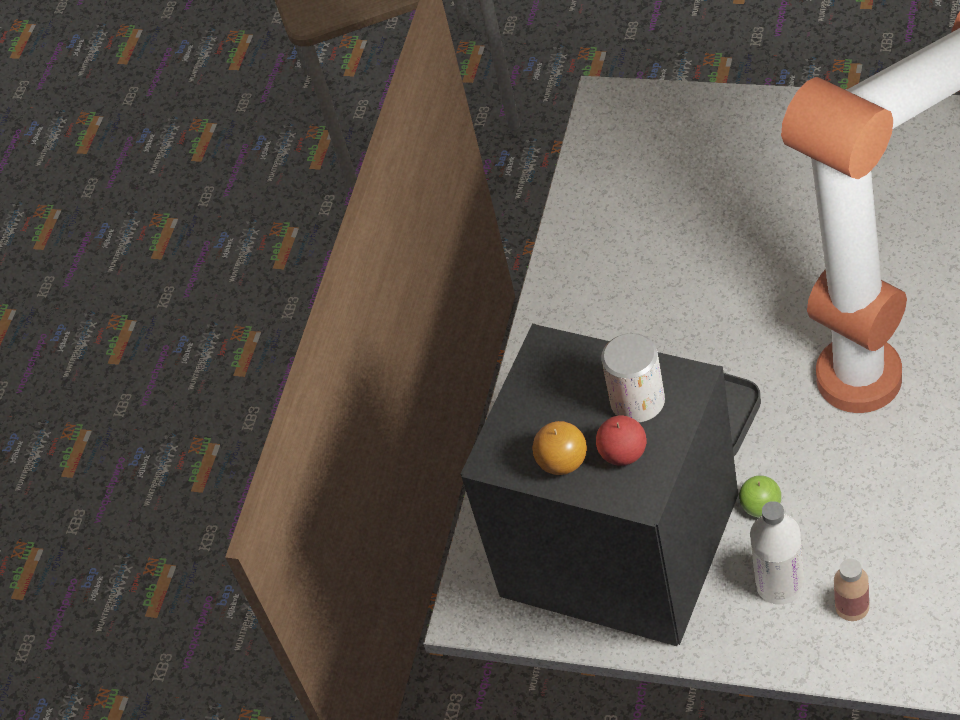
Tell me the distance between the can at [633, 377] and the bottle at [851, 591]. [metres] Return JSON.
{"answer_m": 0.46}
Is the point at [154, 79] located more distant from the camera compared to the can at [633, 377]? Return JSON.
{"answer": true}
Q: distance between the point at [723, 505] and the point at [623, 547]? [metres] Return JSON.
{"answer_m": 0.29}
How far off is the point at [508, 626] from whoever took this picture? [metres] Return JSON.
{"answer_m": 2.95}
